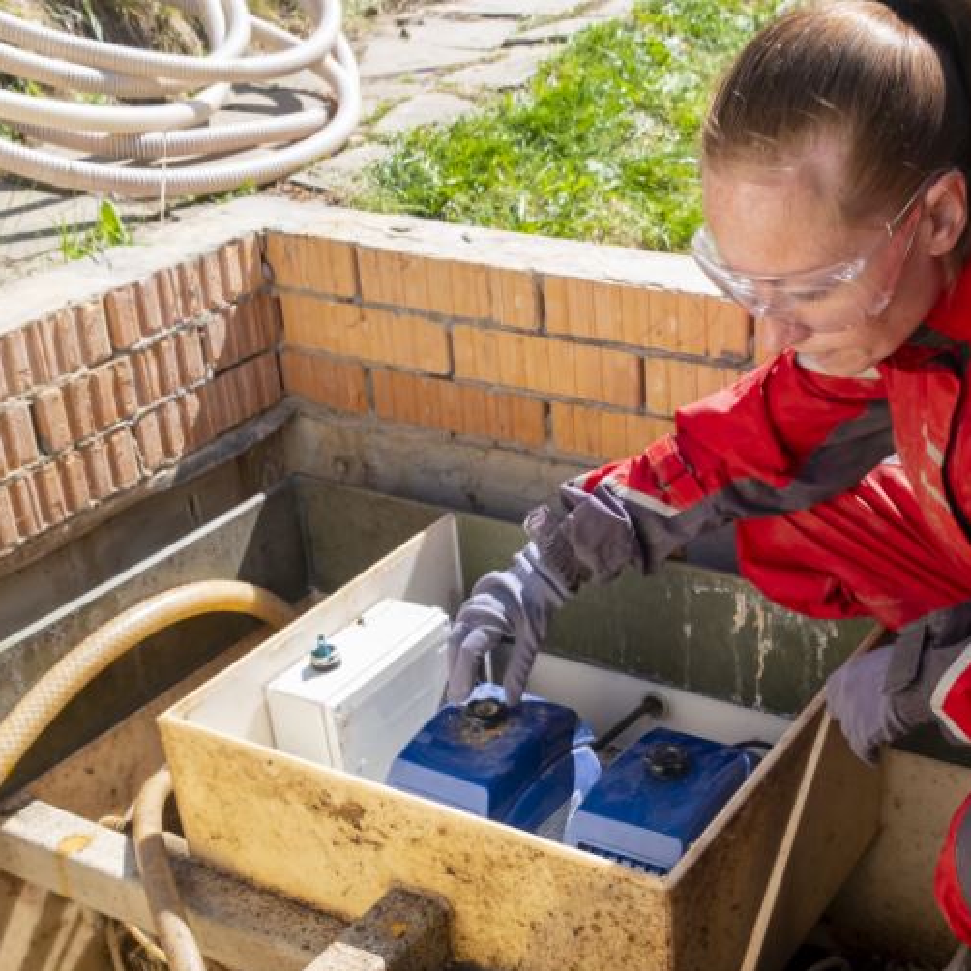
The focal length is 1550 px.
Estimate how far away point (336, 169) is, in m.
4.043
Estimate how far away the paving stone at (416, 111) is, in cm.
456.6
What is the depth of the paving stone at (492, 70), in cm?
492.2
